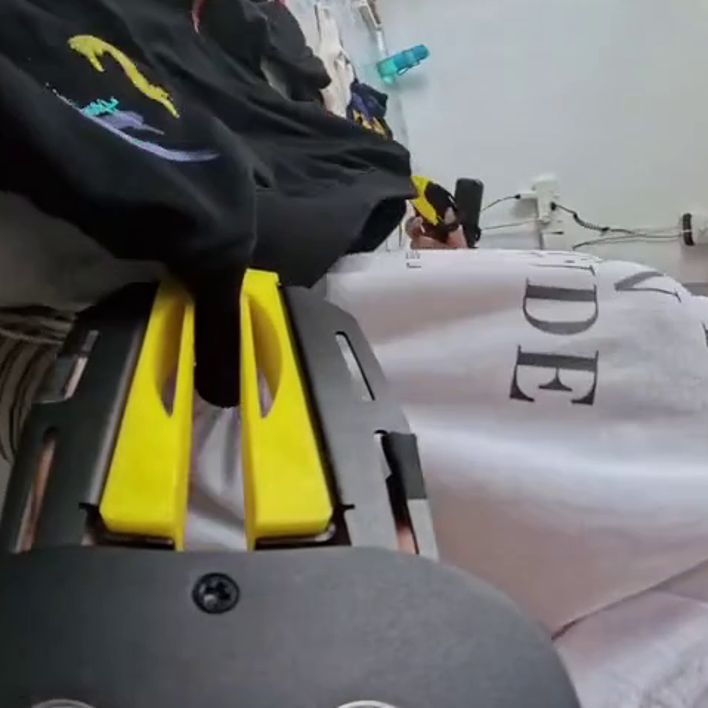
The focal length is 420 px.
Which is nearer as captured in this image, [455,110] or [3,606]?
[3,606]

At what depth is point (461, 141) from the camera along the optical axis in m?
1.640

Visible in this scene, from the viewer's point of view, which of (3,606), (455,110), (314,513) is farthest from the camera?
(455,110)

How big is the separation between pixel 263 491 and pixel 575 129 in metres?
1.927

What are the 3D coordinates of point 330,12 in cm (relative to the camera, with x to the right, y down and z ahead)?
(-0.2, -99.2, 97.5)

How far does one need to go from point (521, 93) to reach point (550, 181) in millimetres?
384

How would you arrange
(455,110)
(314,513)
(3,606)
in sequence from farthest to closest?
(455,110) → (314,513) → (3,606)

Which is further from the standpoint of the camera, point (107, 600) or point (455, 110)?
point (455, 110)

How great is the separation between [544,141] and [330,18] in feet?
3.417

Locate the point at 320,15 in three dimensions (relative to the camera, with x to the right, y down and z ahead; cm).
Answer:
(-3.1, -89.1, 88.2)

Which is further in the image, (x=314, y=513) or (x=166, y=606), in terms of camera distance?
(x=314, y=513)

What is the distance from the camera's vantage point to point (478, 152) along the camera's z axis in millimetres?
1633

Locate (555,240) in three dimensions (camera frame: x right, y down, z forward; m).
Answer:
(0.842, -0.415, 1.611)

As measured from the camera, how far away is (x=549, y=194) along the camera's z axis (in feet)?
5.136

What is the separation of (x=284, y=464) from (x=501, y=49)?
2.017m

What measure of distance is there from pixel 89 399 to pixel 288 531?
4.5 centimetres

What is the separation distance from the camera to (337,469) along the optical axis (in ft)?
0.252

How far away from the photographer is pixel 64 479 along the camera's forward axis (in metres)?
0.059

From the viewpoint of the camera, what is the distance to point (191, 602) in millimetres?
49

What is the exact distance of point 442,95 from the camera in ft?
5.275

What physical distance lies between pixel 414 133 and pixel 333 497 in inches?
75.10

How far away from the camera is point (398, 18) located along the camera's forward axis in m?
1.557

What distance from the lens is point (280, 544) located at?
0.225 feet
